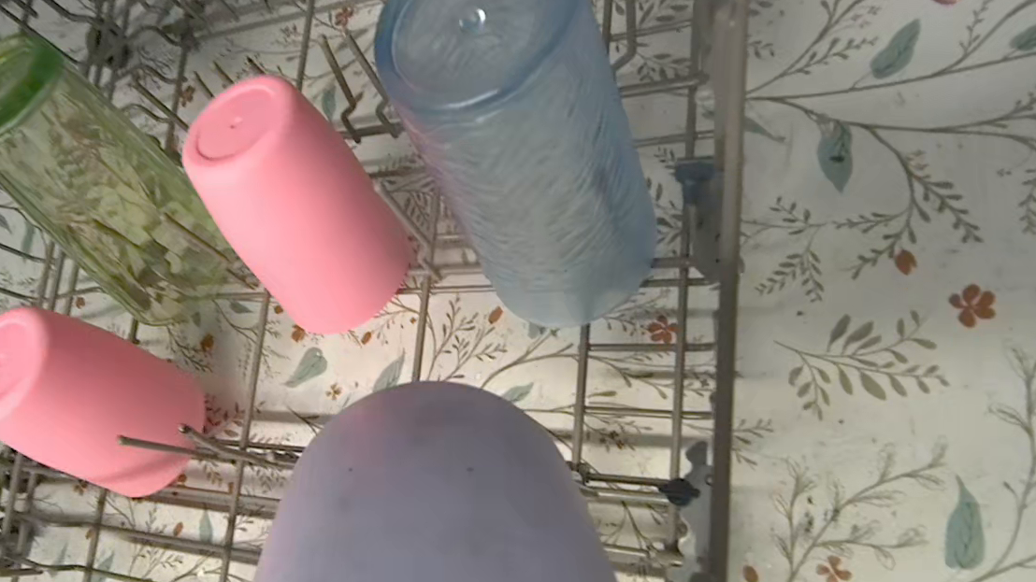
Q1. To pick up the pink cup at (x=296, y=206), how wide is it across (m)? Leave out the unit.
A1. 0.068

